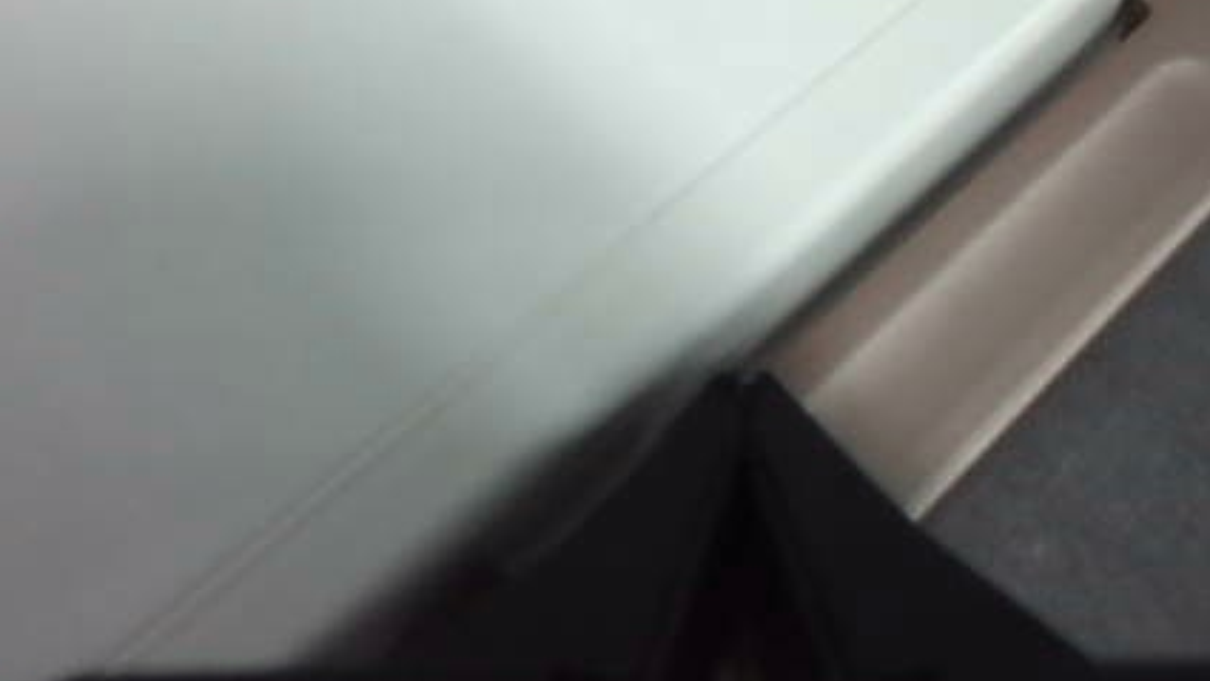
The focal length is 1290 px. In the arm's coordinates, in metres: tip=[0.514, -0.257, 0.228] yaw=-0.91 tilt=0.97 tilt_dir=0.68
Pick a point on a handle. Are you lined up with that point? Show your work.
Handle: pixel (921, 357)
Spot straight below the gripper: (752, 469)
Offset right in the picture ≈ 0.019 m
Offset up in the picture ≈ 0.018 m
Picture right, in the arm's axes = (cos(yaw), sin(yaw)) = (cos(-0.91), sin(-0.91)) = (0.614, -0.790)
Picture up, in the arm's axes = (-sin(yaw), cos(yaw)) = (0.790, 0.614)
Move = offset right · picture right + offset up · picture up = 0.019 · (0.614, -0.790) + 0.018 · (0.790, 0.614) = (0.026, -0.004) m
New position = tip + move = (0.514, -0.257) + (0.026, -0.004) = (0.540, -0.261) m
Distance to move = √(0.026² + (-0.004)²) = 0.026 m
Lined up (within 0.02 m)? 0.026 ≥ 0.02, so no
